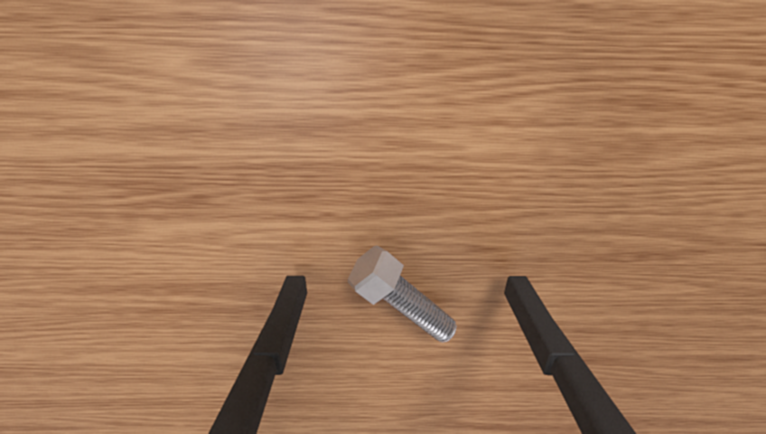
In the end effector's own frame, reaching the bolt takes a move of 0.9 cm left, 1.2 cm up and 1.1 cm back.
Point (601, 212) appears at a camera distance of 12.5 cm.
The planar move that aligns the end effector with point (583, 108) is 5.6 cm right and 6.8 cm up.
Counting only the direction the gripper points, point (363, 397) is ahead of the jaw tips by 1.1 cm.
The fingertips would draw level with point (583, 108) after a forward move of 0.5 cm.
To be in line with point (363, 397), the fingertips should slide 2.0 cm left.
